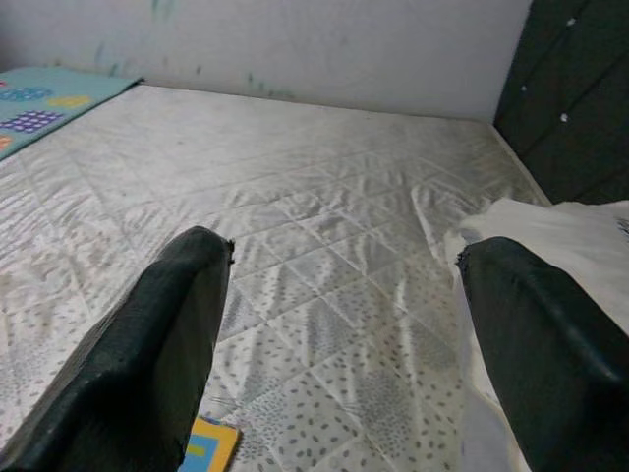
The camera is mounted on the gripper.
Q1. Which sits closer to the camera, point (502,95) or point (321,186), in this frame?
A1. Point (321,186).

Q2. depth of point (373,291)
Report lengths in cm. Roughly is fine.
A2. 66 cm.

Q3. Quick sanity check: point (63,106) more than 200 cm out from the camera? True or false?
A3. False.

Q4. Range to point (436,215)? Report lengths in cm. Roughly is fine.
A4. 86 cm.

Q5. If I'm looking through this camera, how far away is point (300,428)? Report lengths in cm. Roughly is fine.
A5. 45 cm.

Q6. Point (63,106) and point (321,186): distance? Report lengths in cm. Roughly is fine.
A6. 84 cm.

